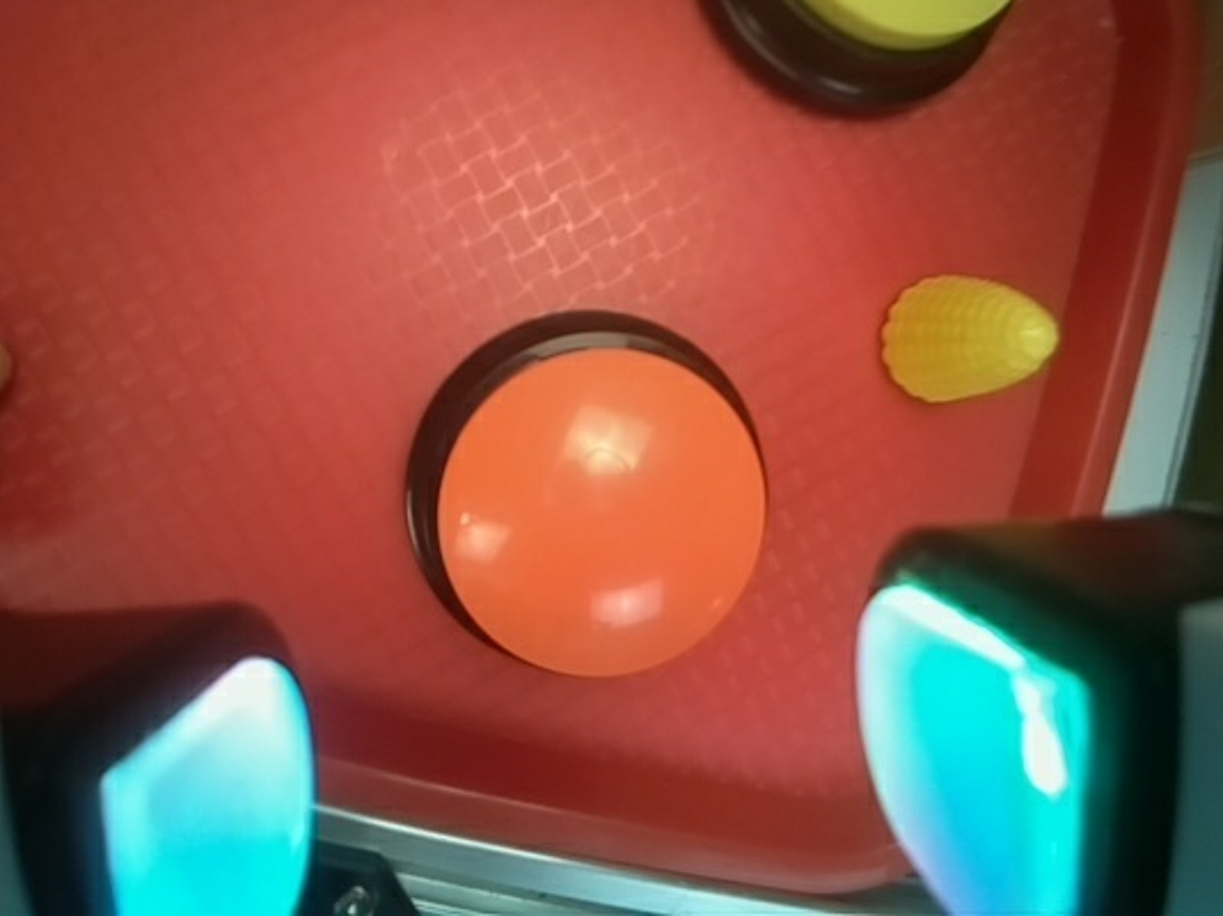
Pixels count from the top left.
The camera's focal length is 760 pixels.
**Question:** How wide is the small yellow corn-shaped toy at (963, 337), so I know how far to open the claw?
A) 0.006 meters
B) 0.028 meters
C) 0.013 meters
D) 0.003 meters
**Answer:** B) 0.028 meters

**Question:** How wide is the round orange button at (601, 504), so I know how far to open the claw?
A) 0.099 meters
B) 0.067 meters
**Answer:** B) 0.067 meters

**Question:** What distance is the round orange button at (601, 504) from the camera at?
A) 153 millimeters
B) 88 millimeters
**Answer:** A) 153 millimeters

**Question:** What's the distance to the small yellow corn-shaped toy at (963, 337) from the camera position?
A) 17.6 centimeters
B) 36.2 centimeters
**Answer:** A) 17.6 centimeters

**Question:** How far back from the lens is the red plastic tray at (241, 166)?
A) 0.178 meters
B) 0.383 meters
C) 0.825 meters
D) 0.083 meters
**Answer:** A) 0.178 meters

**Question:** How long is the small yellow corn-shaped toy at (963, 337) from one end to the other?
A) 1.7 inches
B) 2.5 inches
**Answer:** A) 1.7 inches

